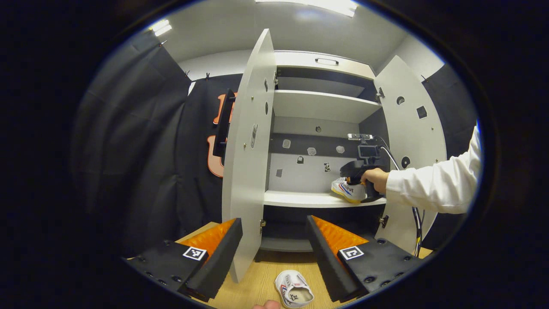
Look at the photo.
Prompt: I want to know how far the white shoe cabinet at (321, 107) is from the camera. Roughly is fine. Write numbers in words.
Response: Five hundred ninety-six millimetres

Prompt: How far is the surface at (176, 119) from me, looking through this camera? Roughly is fine. Write numbers in words.
Response: Seven hundred ninety-five millimetres

Prompt: Is the surface at (339, 170) nearer the camera than the surface at (336, 67) is? Answer yes or no.
Response: No

Prompt: Measure how far the white shoe cabinet at (321, 107) and the surface at (238, 129) are from each other. Roughly is fine. Write numbers in words.
Response: Five hundred forty-five millimetres

Prompt: What's the camera's distance to the surface at (262, 124)? Roughly is fine. Write numbers in words.
Response: Three hundred forty-one millimetres

